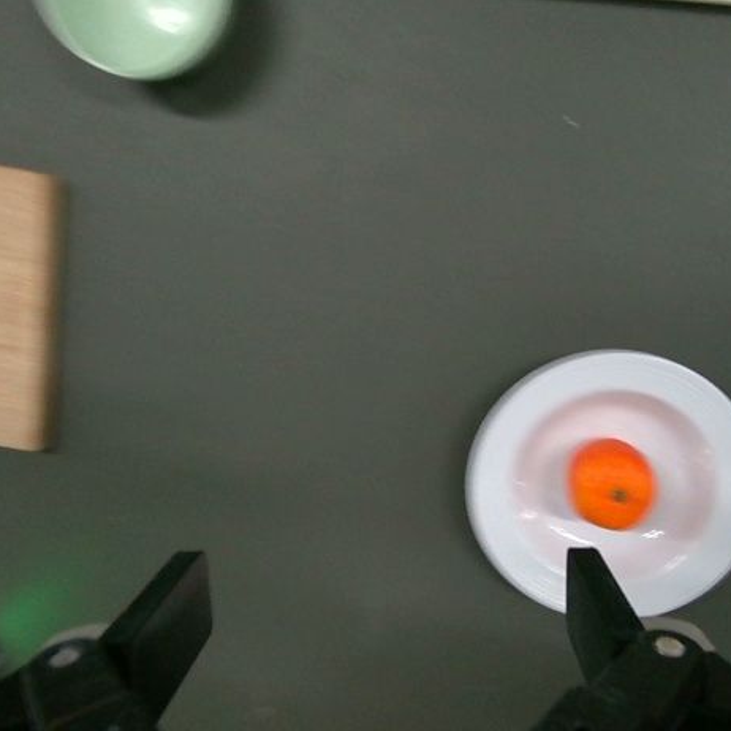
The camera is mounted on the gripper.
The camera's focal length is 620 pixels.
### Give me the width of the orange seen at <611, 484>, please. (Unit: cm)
I'd estimate 6.4 centimetres.

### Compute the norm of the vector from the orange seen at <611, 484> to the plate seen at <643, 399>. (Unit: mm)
I get 71 millimetres.

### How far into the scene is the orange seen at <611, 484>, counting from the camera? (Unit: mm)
About 470 millimetres.

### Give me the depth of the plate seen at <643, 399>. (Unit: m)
0.478 metres from the camera.

